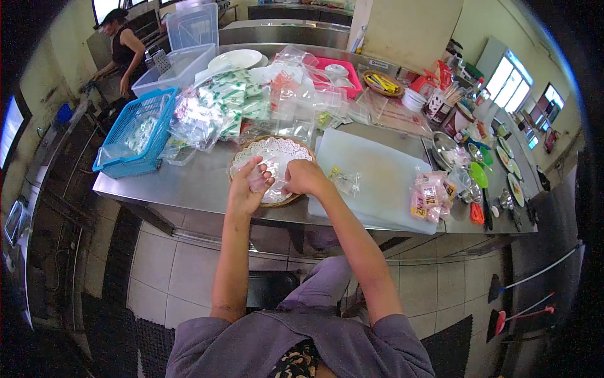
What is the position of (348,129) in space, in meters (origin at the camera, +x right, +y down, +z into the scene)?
(0.171, -0.209, 0.577)

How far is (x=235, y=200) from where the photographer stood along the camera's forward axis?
0.331 metres

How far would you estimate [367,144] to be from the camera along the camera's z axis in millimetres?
482

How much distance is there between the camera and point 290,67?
23.04 inches

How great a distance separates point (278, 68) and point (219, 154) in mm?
363

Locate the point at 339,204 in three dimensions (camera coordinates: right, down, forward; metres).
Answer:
(0.075, 0.016, 0.327)

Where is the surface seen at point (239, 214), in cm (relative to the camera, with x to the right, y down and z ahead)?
(-9.9, 3.5, 33.5)

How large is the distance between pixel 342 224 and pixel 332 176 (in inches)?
5.81

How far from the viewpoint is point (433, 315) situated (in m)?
0.994

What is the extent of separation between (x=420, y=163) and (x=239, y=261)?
0.527 meters

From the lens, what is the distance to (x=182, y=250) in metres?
1.140

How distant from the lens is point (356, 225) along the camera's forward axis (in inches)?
12.43

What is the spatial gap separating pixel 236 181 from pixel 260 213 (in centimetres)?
11.9

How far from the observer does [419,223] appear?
396mm

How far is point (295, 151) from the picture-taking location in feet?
1.570

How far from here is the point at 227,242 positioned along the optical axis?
0.333m

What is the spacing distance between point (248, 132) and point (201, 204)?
23.1 centimetres
